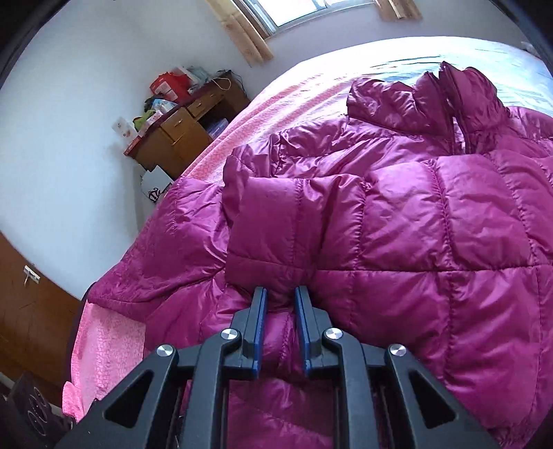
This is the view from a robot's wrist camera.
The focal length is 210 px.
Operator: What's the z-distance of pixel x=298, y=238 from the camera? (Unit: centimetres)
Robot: Pixel x=298, y=238 sits about 12.1 cm away.
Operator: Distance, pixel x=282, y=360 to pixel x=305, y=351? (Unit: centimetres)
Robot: Somewhere around 3.4 cm.
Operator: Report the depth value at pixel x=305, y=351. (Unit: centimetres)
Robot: It's about 7.2 cm away.
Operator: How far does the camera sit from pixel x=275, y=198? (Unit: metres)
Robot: About 0.133 m.
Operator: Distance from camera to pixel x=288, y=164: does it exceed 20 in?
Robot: No
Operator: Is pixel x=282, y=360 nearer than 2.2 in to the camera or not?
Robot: No
